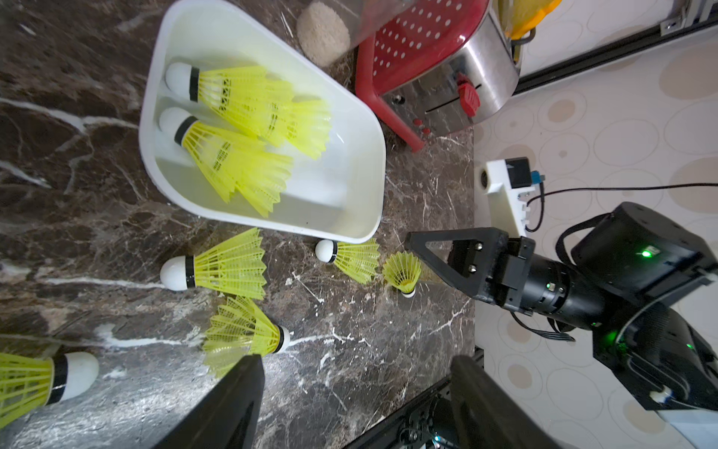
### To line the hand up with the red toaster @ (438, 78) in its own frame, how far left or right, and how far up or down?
Right: 11.1 centimeters / up: 9.9 centimeters.

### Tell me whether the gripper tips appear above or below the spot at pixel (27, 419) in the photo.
Above.

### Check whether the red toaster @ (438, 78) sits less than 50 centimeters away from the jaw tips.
Yep.

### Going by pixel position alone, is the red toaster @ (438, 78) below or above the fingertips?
Above.

